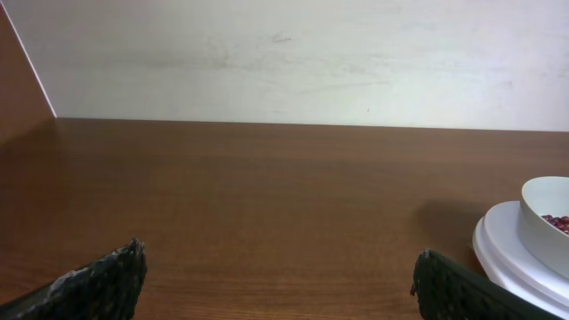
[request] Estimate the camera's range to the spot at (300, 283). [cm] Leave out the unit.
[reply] 28.4
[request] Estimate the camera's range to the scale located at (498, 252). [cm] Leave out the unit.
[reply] 27.4
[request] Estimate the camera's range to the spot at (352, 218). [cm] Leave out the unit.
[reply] 36.8
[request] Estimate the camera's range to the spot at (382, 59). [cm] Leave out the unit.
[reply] 55.2
